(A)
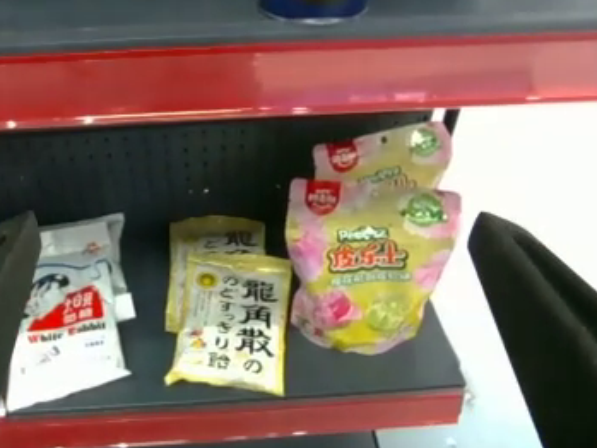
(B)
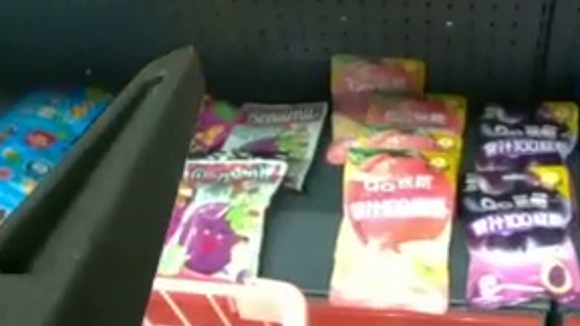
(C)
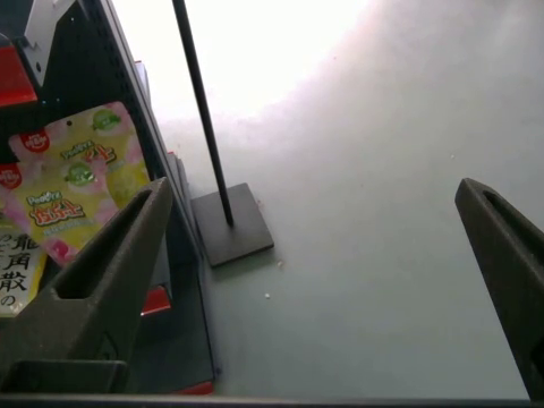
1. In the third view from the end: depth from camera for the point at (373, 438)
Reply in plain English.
I'd estimate 102.5cm.
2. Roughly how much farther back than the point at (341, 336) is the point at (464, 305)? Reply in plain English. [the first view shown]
My estimate is 76.1cm.
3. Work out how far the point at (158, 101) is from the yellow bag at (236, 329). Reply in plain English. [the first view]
The distance is about 38.2cm.
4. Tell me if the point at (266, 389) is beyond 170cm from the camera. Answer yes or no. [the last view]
no
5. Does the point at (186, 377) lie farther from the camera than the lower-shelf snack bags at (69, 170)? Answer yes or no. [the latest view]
yes
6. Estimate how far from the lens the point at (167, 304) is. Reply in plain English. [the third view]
It's 62.9cm away.
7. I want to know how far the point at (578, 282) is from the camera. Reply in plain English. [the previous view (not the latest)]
58.3cm, roughly.
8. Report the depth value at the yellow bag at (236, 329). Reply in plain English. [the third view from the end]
Depth: 65.7cm.
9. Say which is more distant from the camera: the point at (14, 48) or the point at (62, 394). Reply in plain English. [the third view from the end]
The point at (62, 394) is deeper.
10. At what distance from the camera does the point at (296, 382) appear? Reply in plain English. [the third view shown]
101.3cm, roughly.
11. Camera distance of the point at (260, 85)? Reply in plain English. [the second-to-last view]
I'd estimate 82.4cm.
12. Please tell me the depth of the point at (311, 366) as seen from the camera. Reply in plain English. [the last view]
Roughly 103.6cm.
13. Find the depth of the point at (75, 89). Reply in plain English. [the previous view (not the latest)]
84.9cm from the camera.
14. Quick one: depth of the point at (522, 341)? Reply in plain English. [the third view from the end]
It's about 11.4cm away.
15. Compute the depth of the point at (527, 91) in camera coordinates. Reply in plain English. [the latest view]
174.2cm from the camera.
